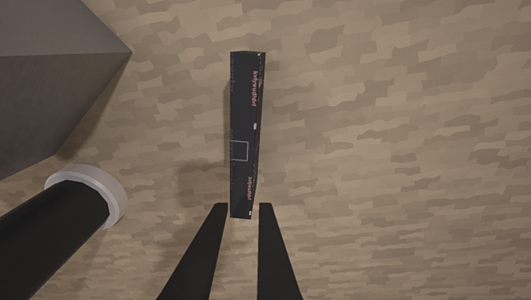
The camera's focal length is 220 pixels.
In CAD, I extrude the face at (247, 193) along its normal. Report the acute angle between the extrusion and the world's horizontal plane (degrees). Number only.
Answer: 90
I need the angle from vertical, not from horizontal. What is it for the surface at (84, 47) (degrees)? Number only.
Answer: 0
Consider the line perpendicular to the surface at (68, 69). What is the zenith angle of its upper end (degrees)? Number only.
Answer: 90
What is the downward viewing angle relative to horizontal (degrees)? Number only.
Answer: 64
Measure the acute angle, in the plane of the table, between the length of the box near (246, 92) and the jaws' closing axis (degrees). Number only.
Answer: 86
